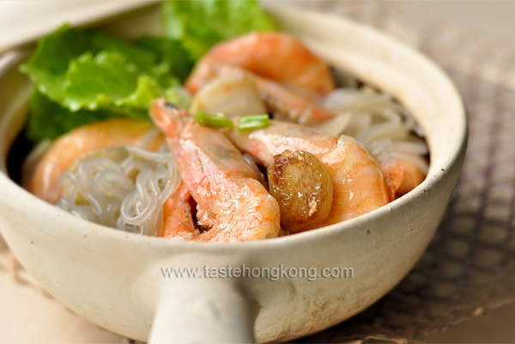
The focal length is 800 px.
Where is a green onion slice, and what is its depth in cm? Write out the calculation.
Pixel: (213, 119)
Edges: (195, 116), (233, 123)
Span in the image = √((233 - 195)² + (123 - 116)²) = 39 px
Physical span ≈ 1.4 cm
Distance = focal length × physical span / span in the image = 800 × 1.4 / 39 = 28.7 cm
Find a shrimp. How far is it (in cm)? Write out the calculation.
Pixel: (334, 155)
Edges: (231, 131), (389, 199)
Span in the image = √((389 - 231)² + (199 - 131)²) = 172 px
Physical span ≈ 5.7 cm
Distance = focal length × physical span / span in the image = 800 × 5.7 / 172 = 26.5 cm
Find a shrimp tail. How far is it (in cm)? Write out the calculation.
Pixel: (179, 216)
Edges: (180, 238), (181, 184)
Span in the image = √((181 - 180)² + (238 - 184)²) = 54 px
Physical span ≈ 1.8 cm
Distance = focal length × physical span / span in the image = 800 × 1.8 / 54 = 26.7 cm
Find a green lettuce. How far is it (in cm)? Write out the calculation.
Pixel: (98, 78)
Edges: (33, 95), (190, 59)
Span in the image = √((190 - 33)² + (95 - 59)²) = 161 px
Physical span ≈ 7.1 cm
Distance = focal length × physical span / span in the image = 800 × 7.1 / 161 = 35.3 cm
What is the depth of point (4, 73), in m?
0.34
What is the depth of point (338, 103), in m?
0.34
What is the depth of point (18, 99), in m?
0.35
